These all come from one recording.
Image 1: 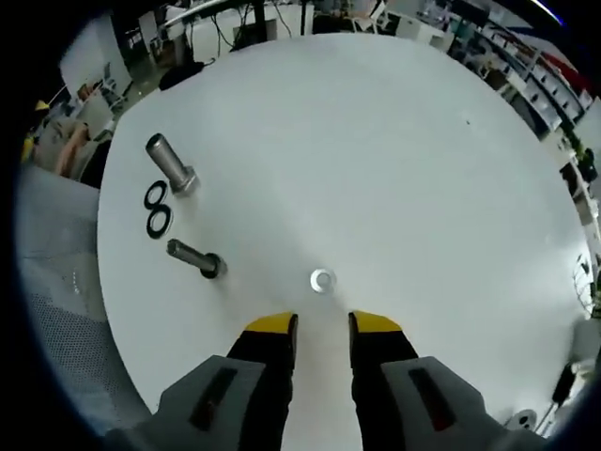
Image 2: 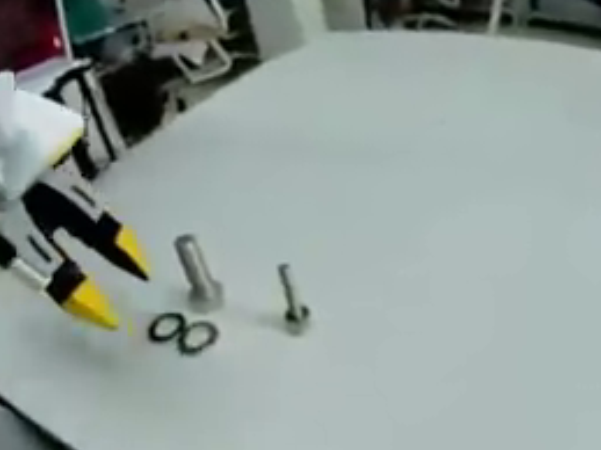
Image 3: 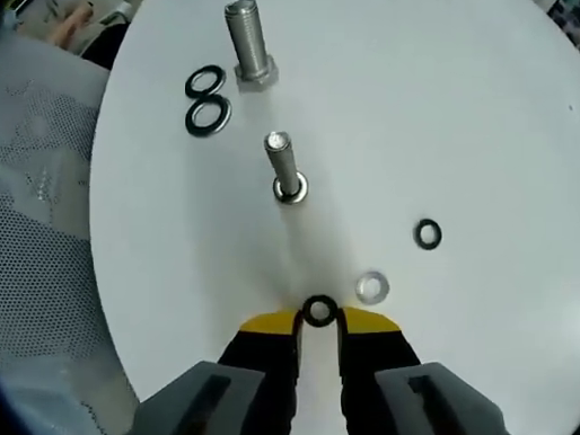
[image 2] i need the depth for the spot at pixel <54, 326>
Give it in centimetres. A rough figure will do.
45 cm.
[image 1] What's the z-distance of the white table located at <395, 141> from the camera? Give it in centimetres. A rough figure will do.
20 cm.
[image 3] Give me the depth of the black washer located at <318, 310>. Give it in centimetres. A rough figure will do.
12 cm.
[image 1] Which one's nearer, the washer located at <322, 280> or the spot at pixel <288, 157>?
The washer located at <322, 280>.
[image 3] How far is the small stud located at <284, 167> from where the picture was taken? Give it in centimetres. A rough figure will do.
9 cm.
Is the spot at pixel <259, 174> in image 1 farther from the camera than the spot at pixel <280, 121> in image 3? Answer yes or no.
Yes.
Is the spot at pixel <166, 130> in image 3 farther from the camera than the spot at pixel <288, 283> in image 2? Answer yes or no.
No.
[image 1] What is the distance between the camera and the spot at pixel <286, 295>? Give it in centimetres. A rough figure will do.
14 cm.
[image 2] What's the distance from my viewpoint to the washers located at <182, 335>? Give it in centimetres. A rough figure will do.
39 cm.
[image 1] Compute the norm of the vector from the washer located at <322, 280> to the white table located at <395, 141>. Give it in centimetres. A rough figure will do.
17 cm.
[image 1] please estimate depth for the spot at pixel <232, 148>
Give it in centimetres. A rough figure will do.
19 cm.
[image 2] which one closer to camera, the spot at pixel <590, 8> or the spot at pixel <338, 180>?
The spot at pixel <338, 180>.
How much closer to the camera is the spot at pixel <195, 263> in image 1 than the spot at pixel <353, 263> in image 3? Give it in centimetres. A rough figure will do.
2 cm.
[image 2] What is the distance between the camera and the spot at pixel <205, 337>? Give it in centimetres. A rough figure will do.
39 cm.
